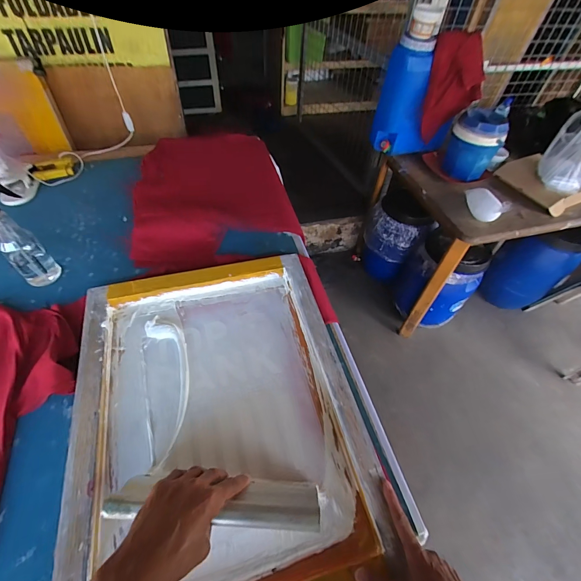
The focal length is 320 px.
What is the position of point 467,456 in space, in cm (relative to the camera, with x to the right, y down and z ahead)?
(78.6, 73.4, 143.3)

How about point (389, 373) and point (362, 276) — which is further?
point (362, 276)

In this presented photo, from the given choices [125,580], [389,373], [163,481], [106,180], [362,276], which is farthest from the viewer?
[362,276]

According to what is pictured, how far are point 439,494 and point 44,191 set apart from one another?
184.6 centimetres

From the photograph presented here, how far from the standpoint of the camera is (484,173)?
1388mm

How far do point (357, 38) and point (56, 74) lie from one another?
1.444 metres

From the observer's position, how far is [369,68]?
1.647 metres

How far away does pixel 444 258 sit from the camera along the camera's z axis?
4.388 feet

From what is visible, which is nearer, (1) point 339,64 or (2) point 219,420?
(2) point 219,420

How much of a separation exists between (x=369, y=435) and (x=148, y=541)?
352 millimetres

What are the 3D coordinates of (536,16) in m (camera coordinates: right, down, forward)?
(1.028, -1.146, 1.353)

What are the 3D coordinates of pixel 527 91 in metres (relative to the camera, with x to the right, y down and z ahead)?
(1.257, -1.058, 1.716)

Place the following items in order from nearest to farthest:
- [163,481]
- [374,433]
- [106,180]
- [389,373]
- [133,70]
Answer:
[163,481] → [374,433] → [106,180] → [133,70] → [389,373]

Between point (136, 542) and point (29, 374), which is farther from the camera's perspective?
point (29, 374)

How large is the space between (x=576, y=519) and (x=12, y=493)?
6.302ft

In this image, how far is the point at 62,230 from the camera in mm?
830

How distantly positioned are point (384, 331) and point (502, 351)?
0.630m

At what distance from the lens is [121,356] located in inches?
24.75

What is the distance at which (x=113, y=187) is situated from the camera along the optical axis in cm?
95.0

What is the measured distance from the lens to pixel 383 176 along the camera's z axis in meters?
1.645

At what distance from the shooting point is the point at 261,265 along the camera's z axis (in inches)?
29.35

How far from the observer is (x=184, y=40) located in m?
2.268

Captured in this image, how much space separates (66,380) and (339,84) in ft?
6.935
